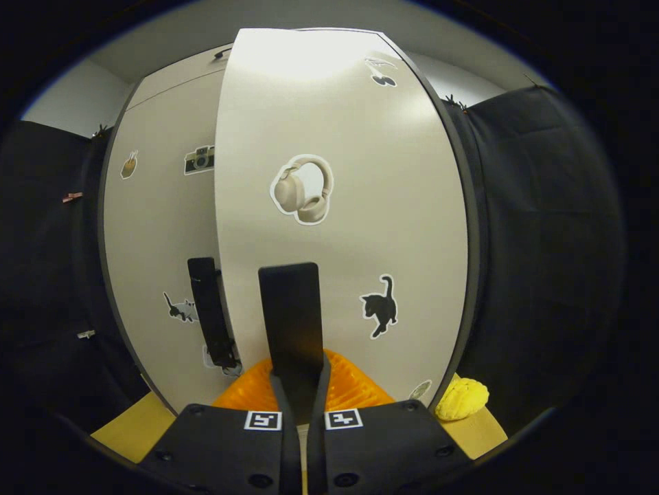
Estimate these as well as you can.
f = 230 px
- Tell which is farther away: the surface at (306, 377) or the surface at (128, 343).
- The surface at (128, 343)
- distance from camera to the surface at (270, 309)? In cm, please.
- 11.1 centimeters
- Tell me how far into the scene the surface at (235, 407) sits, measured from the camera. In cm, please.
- 7.3 centimeters
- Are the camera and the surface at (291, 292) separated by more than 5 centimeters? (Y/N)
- Y
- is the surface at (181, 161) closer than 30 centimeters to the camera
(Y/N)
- Y
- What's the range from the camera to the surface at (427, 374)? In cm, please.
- 22.3 centimeters
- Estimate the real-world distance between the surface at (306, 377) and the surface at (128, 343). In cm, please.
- 31.1 centimeters
